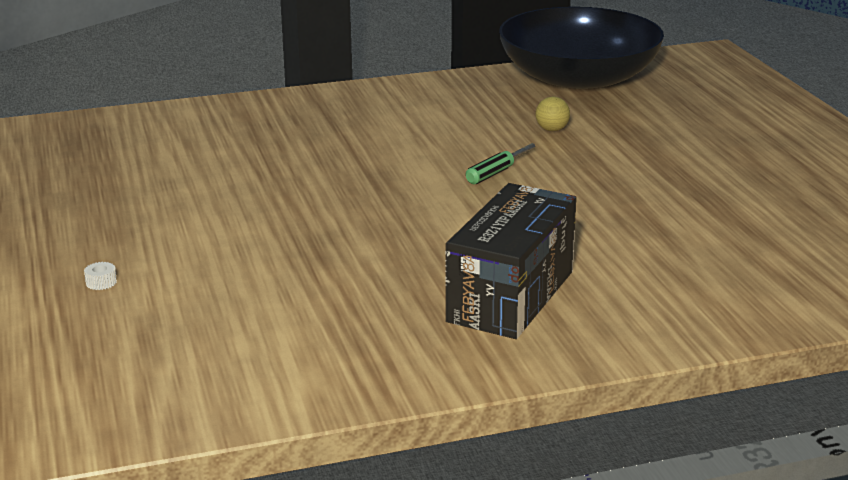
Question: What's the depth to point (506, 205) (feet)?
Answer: 3.8

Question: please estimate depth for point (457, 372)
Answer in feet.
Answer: 3.5

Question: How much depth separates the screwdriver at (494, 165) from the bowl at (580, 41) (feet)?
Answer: 1.1

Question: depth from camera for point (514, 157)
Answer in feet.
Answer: 4.6

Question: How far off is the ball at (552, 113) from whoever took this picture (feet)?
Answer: 4.8

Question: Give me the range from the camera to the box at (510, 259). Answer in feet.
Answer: 3.5

